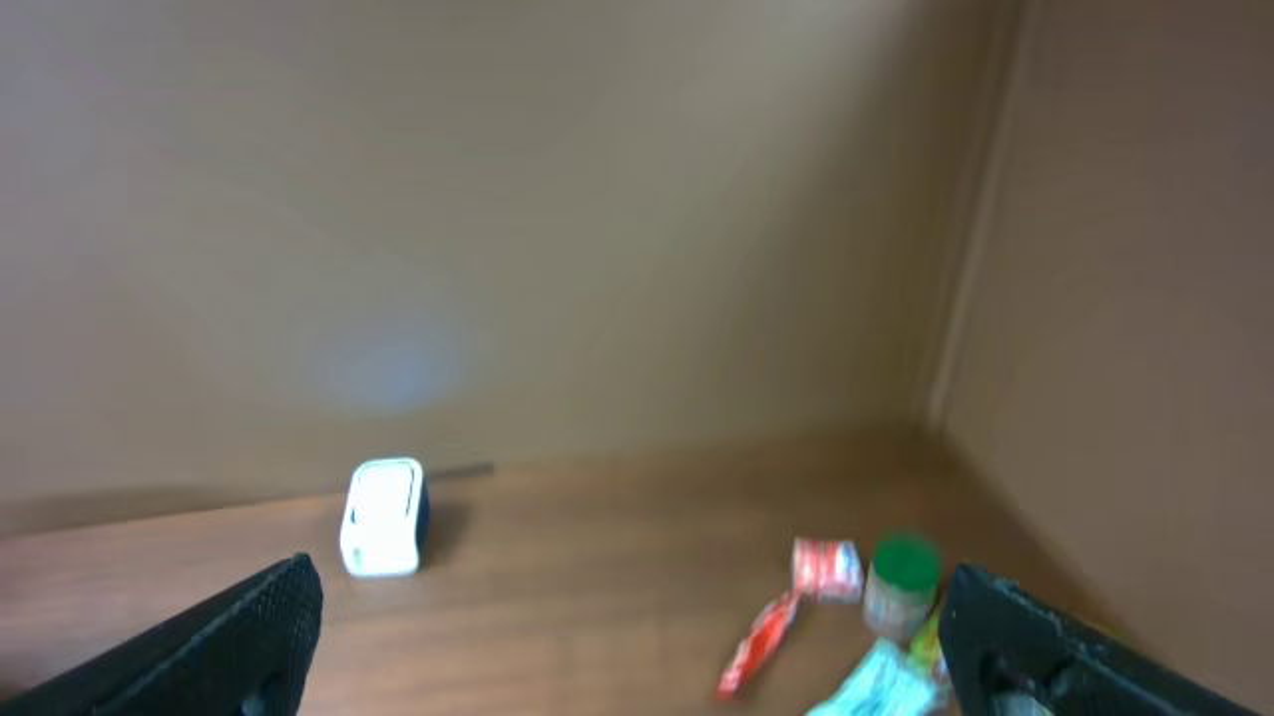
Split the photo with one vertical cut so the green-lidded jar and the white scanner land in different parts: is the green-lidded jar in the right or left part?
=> Right
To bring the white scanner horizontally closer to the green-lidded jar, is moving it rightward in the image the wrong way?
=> No
